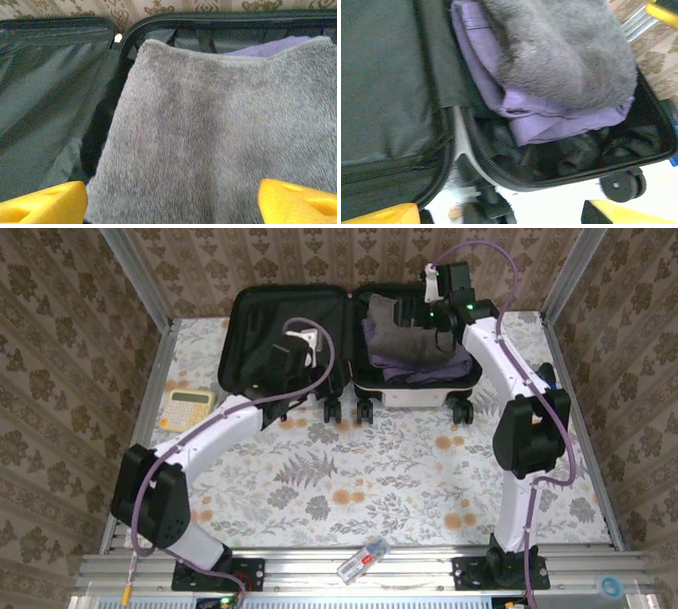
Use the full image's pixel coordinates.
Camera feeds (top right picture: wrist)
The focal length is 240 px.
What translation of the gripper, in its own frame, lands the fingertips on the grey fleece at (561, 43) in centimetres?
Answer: right: 6.8, up: 4.3, forward: 20.0
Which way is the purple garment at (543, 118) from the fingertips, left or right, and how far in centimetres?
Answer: right: 5.6
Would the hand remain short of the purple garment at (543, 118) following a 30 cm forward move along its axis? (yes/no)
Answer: no
